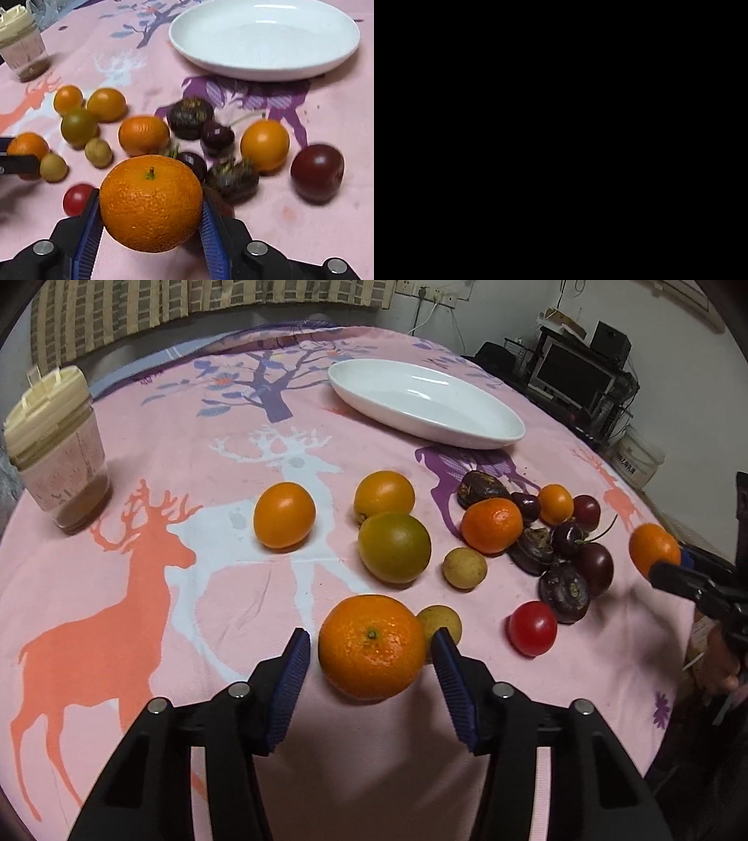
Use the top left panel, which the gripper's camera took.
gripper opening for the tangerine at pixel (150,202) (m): 0.042
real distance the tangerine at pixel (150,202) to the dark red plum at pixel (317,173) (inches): 4.6
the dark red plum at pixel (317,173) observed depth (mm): 152
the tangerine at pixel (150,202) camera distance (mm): 101
